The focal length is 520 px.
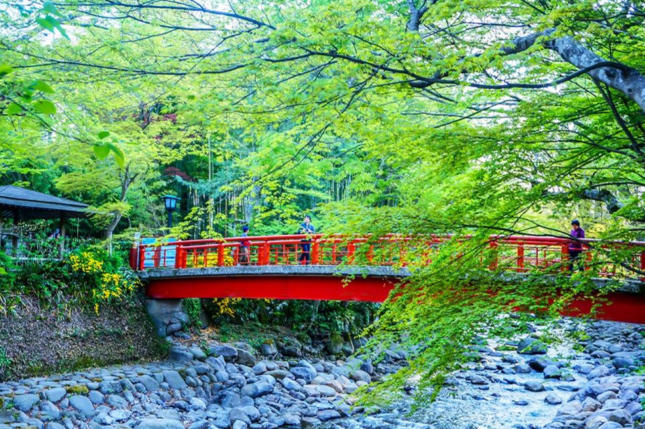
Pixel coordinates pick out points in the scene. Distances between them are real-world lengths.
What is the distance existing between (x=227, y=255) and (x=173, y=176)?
11971 mm

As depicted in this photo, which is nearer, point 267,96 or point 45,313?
point 267,96

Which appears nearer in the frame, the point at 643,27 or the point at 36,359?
the point at 643,27

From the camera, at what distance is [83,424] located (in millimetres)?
9669

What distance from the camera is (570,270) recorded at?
6.29 meters

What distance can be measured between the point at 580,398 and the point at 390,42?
11.7 metres

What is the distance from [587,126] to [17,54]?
6526mm

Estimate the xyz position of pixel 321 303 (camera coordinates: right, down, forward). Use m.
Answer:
(-0.05, 3.43, 20.14)

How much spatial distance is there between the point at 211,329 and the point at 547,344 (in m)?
13.0

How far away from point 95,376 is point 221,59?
29.9 ft

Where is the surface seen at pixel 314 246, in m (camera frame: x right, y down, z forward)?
(-0.21, 0.80, 13.12)

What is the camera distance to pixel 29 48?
5963 millimetres

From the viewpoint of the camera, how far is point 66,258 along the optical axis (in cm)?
1345

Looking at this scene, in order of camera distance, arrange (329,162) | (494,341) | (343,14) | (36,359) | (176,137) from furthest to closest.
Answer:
(494,341) → (176,137) → (36,359) → (329,162) → (343,14)

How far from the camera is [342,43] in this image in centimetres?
470

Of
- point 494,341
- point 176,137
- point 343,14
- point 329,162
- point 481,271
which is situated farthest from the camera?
point 494,341

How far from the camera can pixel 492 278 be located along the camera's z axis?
20.1ft

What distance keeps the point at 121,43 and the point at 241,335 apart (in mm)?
12697

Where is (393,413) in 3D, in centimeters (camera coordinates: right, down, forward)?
(171, 477, 1249)

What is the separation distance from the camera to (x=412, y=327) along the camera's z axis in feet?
20.0

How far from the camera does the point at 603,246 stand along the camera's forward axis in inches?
230

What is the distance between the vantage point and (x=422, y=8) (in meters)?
6.03

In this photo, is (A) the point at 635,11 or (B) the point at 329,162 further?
(B) the point at 329,162
